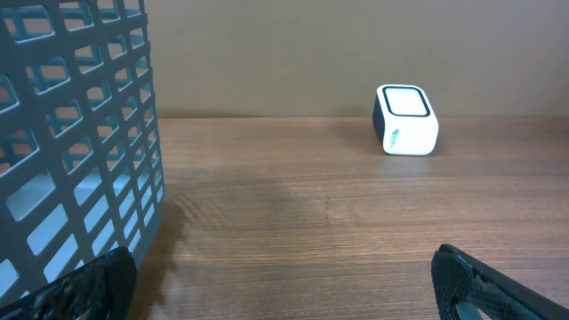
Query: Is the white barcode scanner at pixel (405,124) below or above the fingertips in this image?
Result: Above
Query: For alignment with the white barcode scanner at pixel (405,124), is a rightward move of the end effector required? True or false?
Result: True
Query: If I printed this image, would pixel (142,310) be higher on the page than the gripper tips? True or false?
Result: False
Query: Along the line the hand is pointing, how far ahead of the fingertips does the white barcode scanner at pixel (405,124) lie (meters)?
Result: 0.379
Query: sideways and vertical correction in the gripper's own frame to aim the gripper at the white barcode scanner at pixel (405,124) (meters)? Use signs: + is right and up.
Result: 0.196, -0.082
